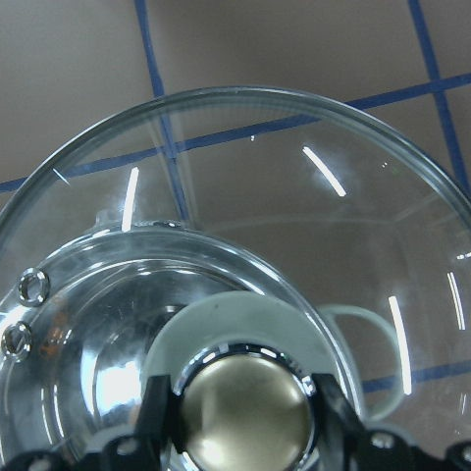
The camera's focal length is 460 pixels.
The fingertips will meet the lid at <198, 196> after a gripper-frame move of 1 in to the left, 3 in up and 10 in forward.
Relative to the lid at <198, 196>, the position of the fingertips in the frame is lower.
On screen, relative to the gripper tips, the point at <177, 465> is lower.
